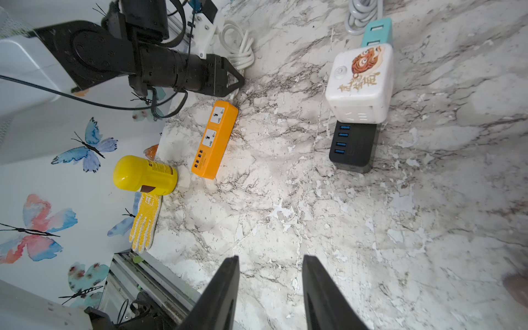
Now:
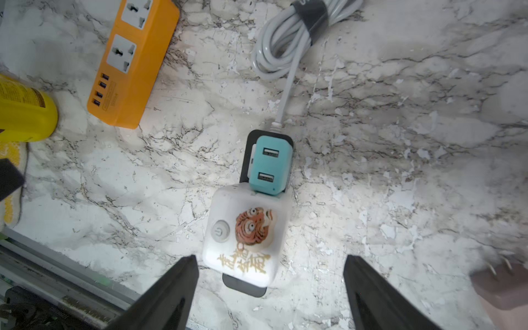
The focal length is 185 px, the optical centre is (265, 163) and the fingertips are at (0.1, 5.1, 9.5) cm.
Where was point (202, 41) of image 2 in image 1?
[249, 122]
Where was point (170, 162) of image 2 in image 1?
[230, 197]
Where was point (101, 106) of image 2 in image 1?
[197, 167]
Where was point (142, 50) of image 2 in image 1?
[219, 133]
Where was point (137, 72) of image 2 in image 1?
[216, 145]
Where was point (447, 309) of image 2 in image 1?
[488, 324]
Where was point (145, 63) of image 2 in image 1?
[220, 139]
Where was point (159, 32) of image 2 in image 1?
[227, 122]
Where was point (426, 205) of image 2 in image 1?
[427, 207]
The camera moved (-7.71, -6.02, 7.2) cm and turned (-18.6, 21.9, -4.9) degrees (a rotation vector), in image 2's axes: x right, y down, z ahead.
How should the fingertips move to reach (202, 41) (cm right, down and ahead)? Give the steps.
Match in image 1: (249, 122)
Lens distortion: small
Without the rotation = (249, 122) rotated by (18.6, -21.9, 4.9) degrees = (170, 35)
Parallax in x = 170 - 202 = -32 px
Pixels from centre = 170 - 265 = -95 px
Depth = (focal length * move right - pixels from centre * move ahead) / parallax = (185 * (-7.71) - (-95) * 7.2) / (-32) = (-1426.35 - (-684)) / (-32) = -742.35 / (-32) = 23.2 cm
Right of the camera ≈ -7.9 cm
Down from the camera ≈ -14.3 cm
Offset = (right, down, depth) - fingertips = (-7.9, -14.3, 23.2) - (0.1, 5.1, 9.5) = (-8.0, -19.4, 13.7) cm
Between the fingers? no
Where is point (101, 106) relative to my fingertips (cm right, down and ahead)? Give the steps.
Match in image 1: (197, 167)
Lens distortion: small, but non-square pixels can throw off triangulation
Depth ≈ 22.5 cm
Right of the camera ≈ -20.1 cm
Down from the camera ≈ -6.6 cm
Offset = (right, down, depth) - fingertips = (-20.1, -6.6, 22.5) - (0.1, 5.1, 9.5) = (-20.2, -11.7, 13.0) cm
Between the fingers? no
